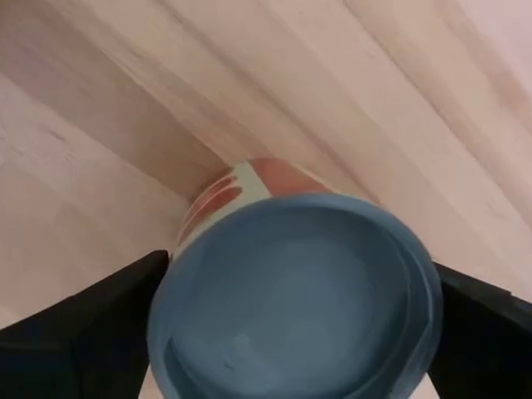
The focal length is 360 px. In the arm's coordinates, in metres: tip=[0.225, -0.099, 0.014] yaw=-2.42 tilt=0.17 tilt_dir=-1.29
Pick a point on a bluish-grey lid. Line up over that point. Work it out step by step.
Bluish-grey lid: pixel (294, 299)
Where the gripper would land: (286, 263)
Offset right in the image ≈ -0.001 m
Offset up in the image ≈ -0.002 m
Image right, in the arm's axes = (cos(yaw), sin(yaw)) = (cos(-2.42), sin(-2.42)) = (-0.751, -0.661)
Image up, in the arm's axes = (-sin(yaw), cos(yaw)) = (0.661, -0.751)
Move = offset right × image right + offset up × image up = -0.001 × (-0.751, -0.661) + (-0.002) × (0.661, -0.751) = (-0.001, 0.002) m
Target = tip + move = (0.225, -0.099) + (-0.001, 0.002) = (0.224, -0.097) m
Distance to move = √((-0.001)² + 0.002²) = 0.002 m
Already lined up (within 0.02 m)? 0.002 < 0.02, so yes
